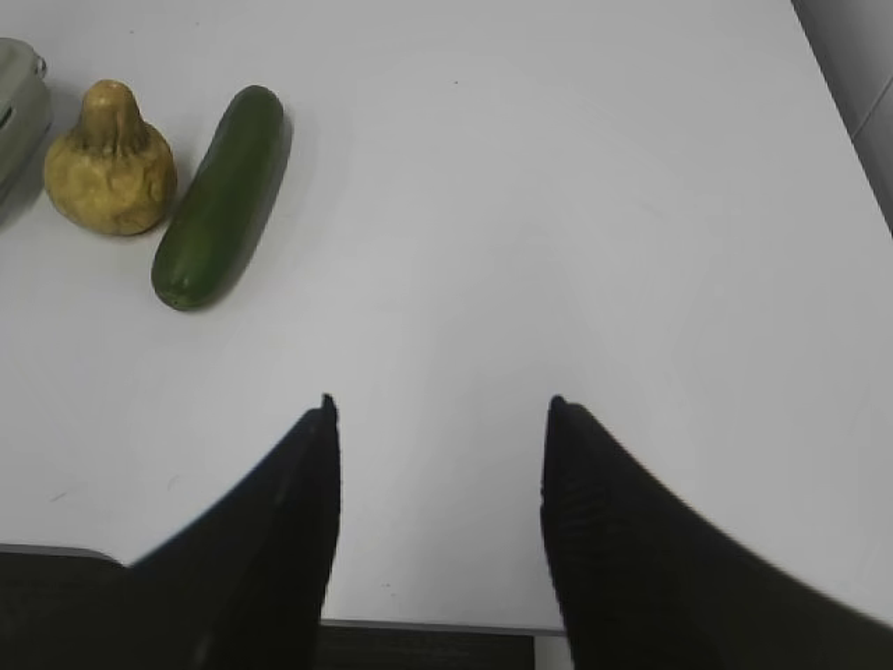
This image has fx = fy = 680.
Left or right of the claw is the cucumber at (205,247)? Use a full sentence.
To line up with the cucumber at (205,247), the gripper must shift left.
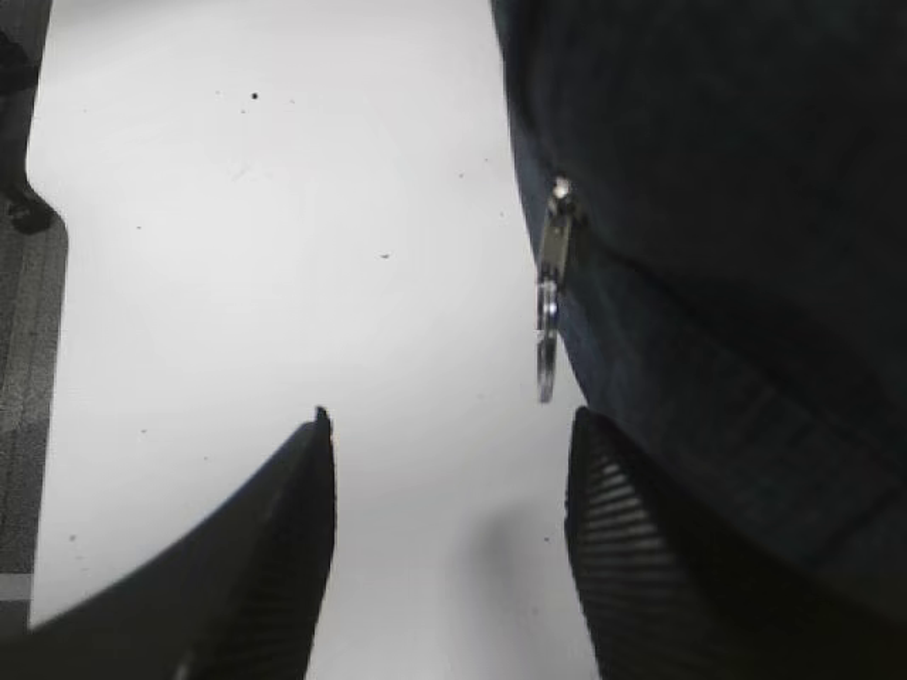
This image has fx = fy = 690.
Left or right of the claw is the zipper slider at (561,216)? Use a full sentence.
To line up with the zipper slider at (561,216), the gripper must shift right.
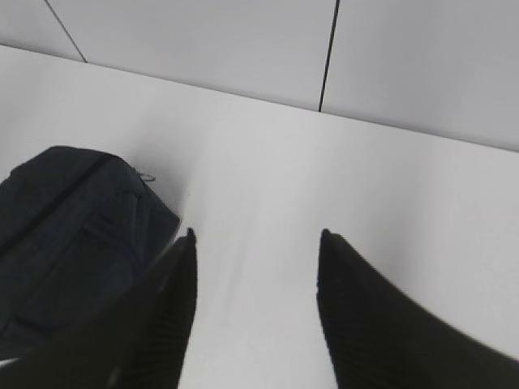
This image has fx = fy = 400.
Left or right of the claw is the bag at (85,227)? Use a full sentence.
To line up with the bag at (85,227), the gripper must shift left.
